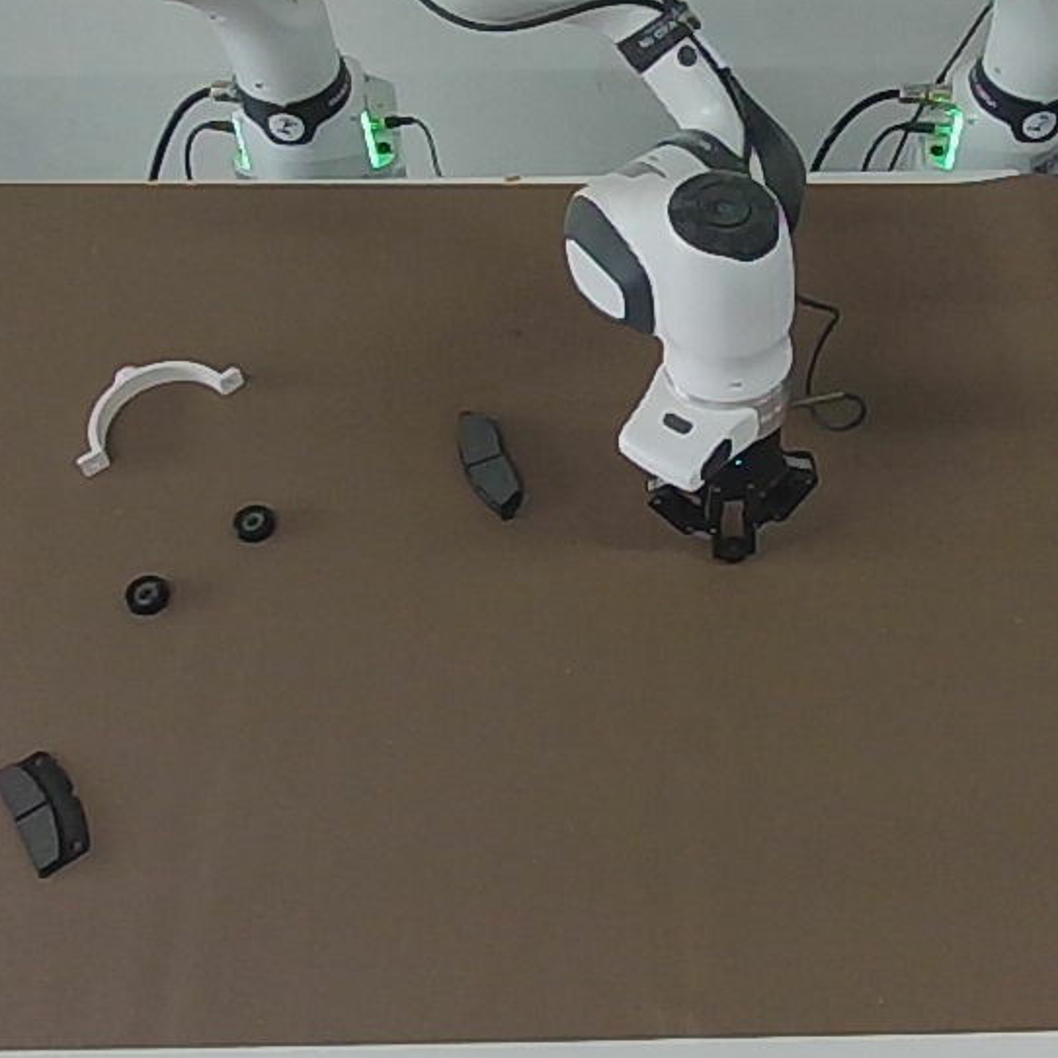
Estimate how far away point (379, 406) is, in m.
1.072
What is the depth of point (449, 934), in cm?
81.2
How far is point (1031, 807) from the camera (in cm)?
87.3
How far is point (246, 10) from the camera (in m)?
1.155
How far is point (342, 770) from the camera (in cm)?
87.7
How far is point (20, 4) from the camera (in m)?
1.758
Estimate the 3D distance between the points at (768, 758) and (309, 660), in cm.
36.0
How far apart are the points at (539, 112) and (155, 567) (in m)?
1.182
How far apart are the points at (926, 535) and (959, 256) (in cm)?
33.1
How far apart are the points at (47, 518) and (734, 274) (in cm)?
64.9
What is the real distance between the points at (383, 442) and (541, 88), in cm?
104.1
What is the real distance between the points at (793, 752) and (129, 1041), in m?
0.480
